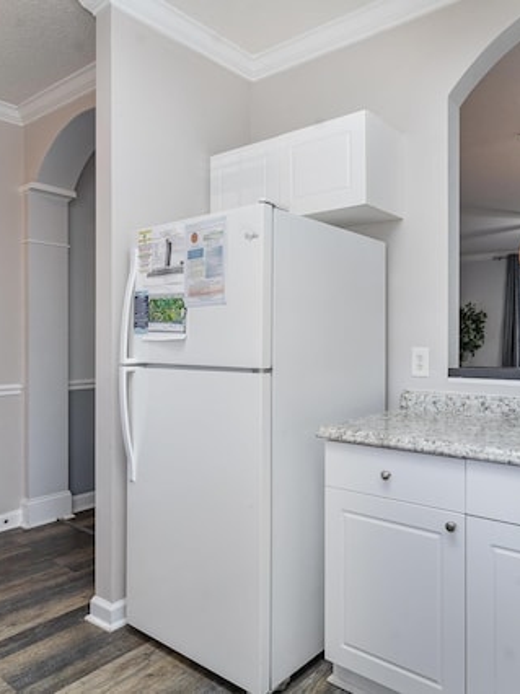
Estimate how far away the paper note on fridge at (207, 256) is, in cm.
188.2
